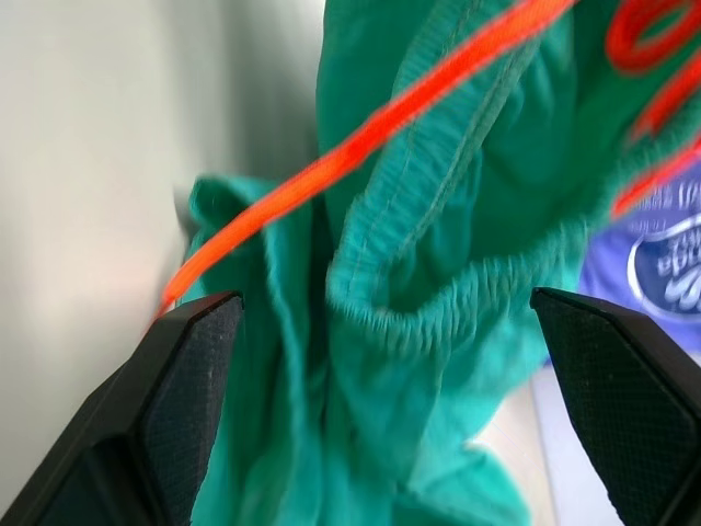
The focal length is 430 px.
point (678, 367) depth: 3 in.
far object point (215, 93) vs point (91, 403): Point (215, 93).
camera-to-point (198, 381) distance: 3 in.
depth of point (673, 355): 3 in.
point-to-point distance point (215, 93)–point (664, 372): 6 in.
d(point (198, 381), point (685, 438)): 3 in.
